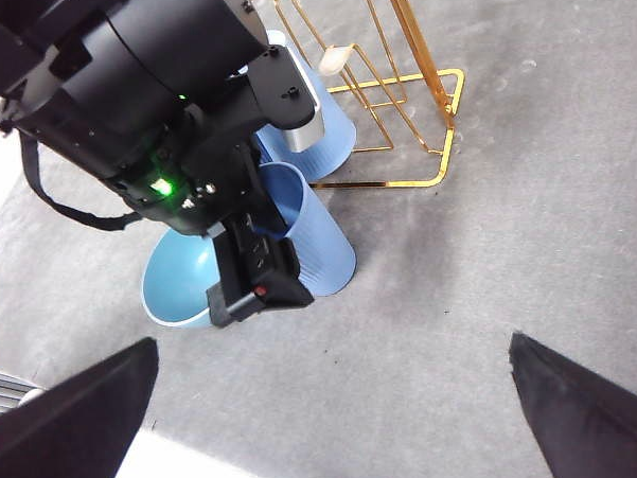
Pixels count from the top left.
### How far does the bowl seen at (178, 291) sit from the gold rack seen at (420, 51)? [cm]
31.2cm

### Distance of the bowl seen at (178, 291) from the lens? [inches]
18.7in

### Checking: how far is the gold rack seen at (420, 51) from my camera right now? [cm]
35.8cm

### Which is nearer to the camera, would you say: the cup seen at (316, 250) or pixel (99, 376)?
pixel (99, 376)

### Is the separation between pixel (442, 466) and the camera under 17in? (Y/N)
Y

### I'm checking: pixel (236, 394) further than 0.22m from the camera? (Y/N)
Y

